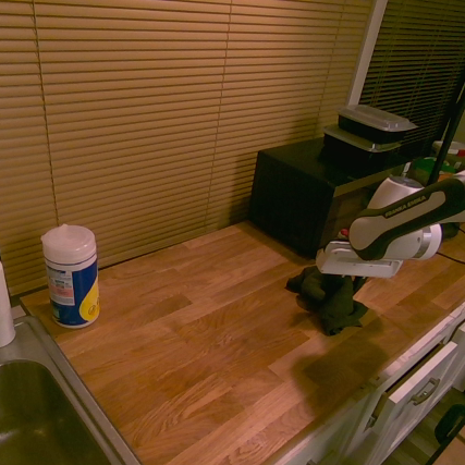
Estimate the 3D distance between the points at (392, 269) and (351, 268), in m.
0.103
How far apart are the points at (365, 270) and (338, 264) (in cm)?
7.5
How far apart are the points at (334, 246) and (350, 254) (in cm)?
3.9
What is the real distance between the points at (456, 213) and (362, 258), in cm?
19.5
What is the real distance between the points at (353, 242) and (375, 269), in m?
0.222
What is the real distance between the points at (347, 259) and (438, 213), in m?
0.314
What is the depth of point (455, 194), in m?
0.654
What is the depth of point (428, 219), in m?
0.694
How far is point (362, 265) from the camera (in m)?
0.995
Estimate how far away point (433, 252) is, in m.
0.827
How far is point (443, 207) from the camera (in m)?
0.670
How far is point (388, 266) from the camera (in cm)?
100.6
